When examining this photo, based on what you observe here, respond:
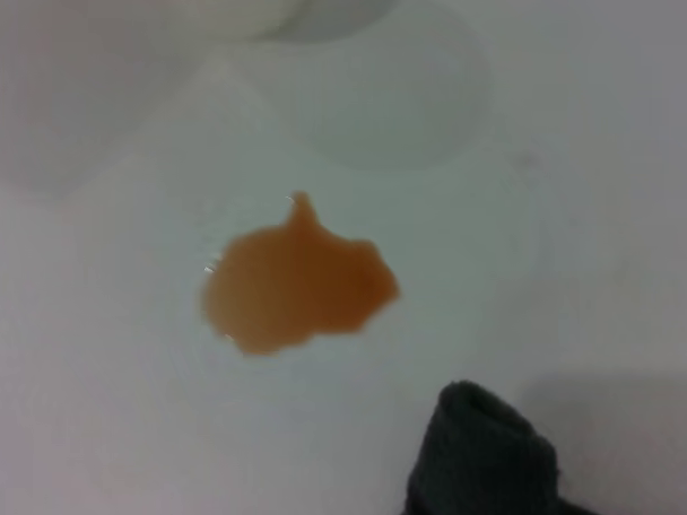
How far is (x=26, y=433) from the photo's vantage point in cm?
21.3

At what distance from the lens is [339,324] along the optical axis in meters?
0.224

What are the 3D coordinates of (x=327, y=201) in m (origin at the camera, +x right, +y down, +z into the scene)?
(-0.006, -0.019, 0.237)

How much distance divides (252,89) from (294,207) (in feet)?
0.158

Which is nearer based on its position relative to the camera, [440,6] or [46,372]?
[46,372]

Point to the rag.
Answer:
[483, 461]

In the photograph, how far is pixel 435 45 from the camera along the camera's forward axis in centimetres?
25.5

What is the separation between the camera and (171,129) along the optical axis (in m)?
0.245

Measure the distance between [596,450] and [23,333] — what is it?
18.5cm

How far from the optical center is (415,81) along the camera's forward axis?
0.250m

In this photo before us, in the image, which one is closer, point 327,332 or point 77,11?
point 327,332

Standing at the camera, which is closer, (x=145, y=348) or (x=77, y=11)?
(x=145, y=348)

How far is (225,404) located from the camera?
0.216 m

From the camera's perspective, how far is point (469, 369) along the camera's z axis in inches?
8.67

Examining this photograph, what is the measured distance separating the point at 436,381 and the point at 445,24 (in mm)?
133

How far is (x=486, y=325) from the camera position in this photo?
0.225 m

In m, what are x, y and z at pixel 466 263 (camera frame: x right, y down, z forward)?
(0.041, 0.002, 0.231)

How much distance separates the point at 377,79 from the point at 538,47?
2.40 inches
